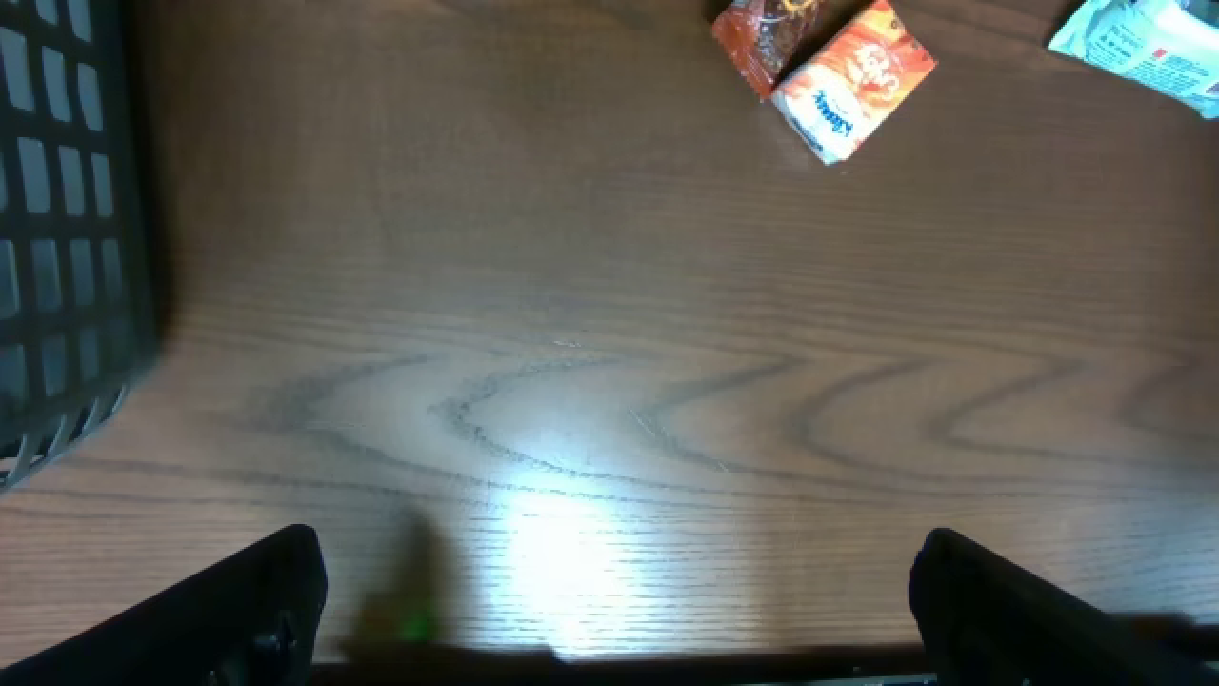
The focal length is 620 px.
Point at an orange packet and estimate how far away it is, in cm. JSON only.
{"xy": [848, 86], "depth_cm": 32.3}
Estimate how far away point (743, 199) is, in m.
0.361
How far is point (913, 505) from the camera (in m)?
0.415
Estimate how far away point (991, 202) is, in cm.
38.5
